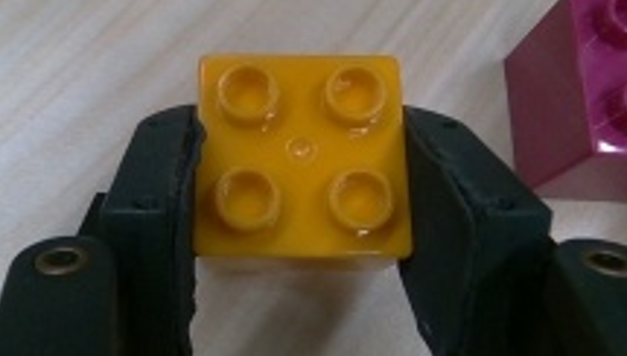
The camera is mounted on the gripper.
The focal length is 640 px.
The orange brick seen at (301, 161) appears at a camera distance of 9.3 centimeters.
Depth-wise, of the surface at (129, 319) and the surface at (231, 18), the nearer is the surface at (129, 319).
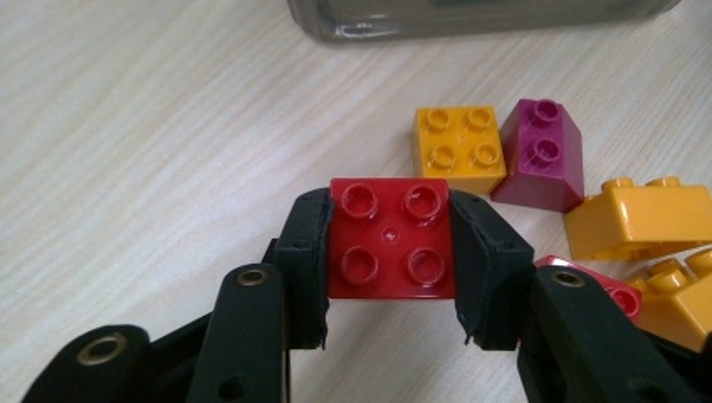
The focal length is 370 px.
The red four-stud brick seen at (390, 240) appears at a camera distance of 9.9 centimeters.
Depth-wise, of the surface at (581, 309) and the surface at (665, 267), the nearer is the surface at (581, 309).
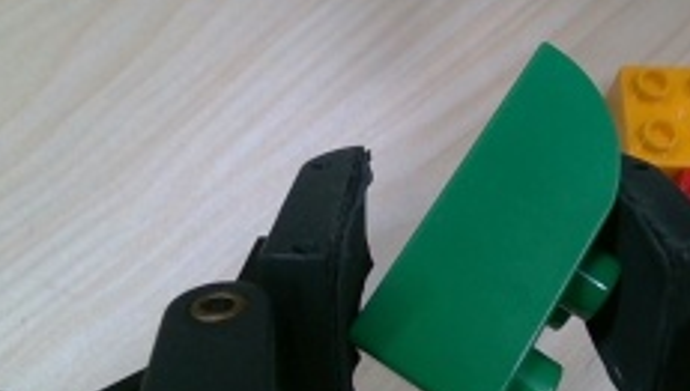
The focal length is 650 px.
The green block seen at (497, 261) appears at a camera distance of 8.4 centimeters.
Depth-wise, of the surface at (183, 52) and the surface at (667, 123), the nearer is the surface at (667, 123).
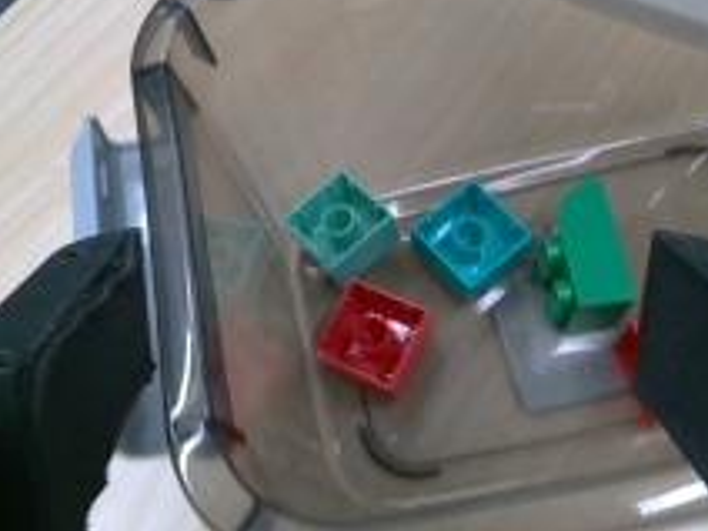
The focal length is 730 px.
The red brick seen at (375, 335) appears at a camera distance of 26.7 centimeters.
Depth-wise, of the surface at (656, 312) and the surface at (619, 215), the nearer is the surface at (656, 312).
